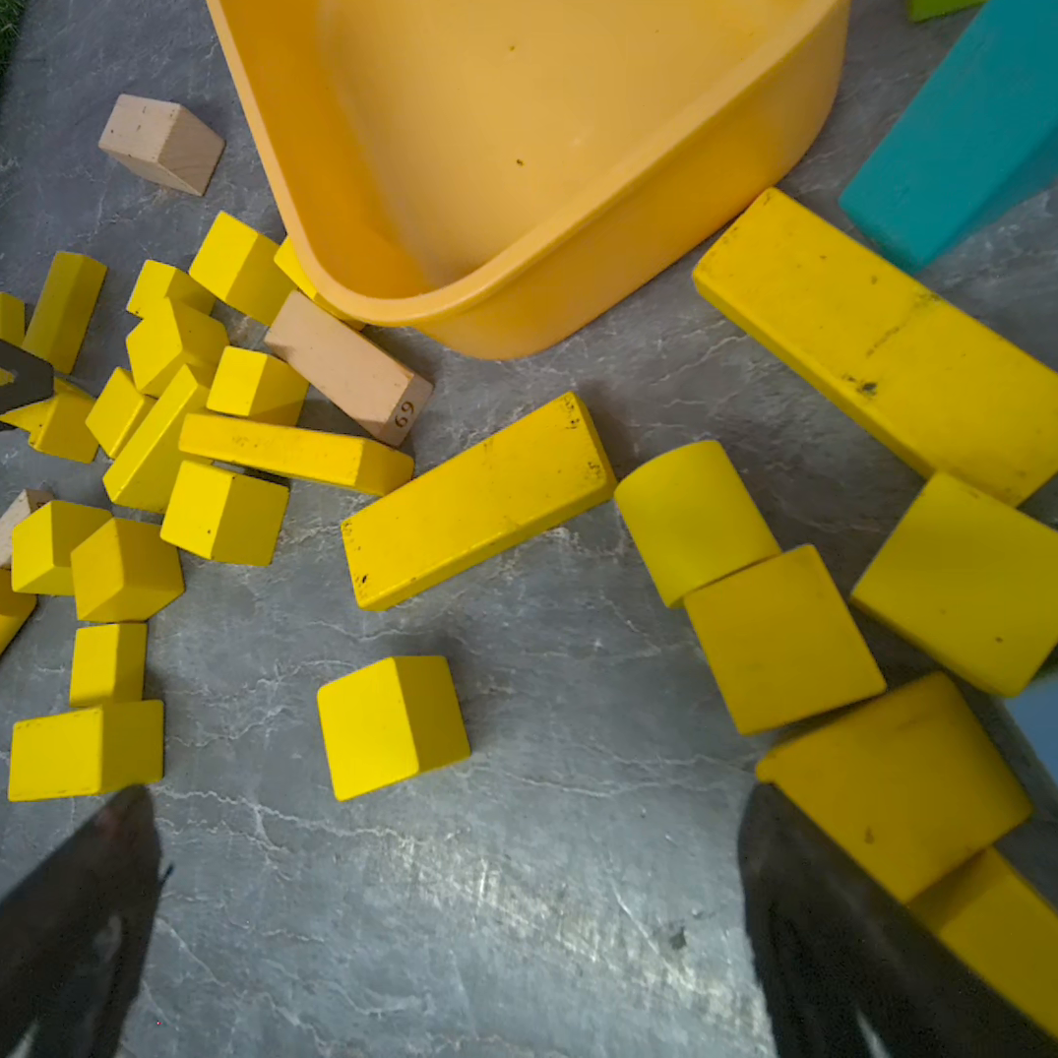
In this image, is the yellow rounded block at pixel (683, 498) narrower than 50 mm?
Yes

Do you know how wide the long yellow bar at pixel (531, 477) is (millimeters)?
About 31 mm

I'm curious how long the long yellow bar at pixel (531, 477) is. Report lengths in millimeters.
About 89 mm

